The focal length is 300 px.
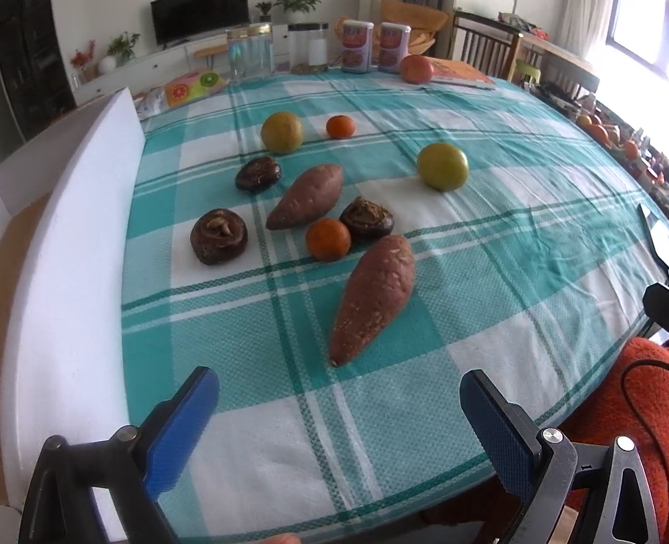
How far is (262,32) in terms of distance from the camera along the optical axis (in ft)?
1.374

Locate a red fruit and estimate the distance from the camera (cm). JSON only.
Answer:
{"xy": [417, 69], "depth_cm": 48.0}

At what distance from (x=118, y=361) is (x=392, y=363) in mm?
189

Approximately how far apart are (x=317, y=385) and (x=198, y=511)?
110mm

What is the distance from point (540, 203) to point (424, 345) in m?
0.247

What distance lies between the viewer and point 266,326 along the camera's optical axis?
193 millimetres

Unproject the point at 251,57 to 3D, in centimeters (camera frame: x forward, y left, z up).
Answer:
(45.4, 15.9, 41.5)

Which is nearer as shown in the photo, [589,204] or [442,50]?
[589,204]

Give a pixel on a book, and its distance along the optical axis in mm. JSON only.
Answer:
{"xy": [463, 74], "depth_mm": 548}

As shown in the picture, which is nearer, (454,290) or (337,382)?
(337,382)

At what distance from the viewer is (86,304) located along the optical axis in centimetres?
14.2

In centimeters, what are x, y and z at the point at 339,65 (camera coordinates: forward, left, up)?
(56.1, -1.0, 46.6)

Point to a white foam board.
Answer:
(79, 236)

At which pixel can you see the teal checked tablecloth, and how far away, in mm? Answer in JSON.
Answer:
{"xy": [487, 265], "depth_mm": 227}

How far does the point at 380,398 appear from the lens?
0.544 ft

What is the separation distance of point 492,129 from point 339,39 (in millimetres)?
373

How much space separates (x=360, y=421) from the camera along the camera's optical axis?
15.8cm

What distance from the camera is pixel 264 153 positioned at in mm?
323

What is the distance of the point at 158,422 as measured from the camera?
6.9 cm

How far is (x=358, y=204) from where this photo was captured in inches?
8.95

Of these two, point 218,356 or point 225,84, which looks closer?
point 218,356
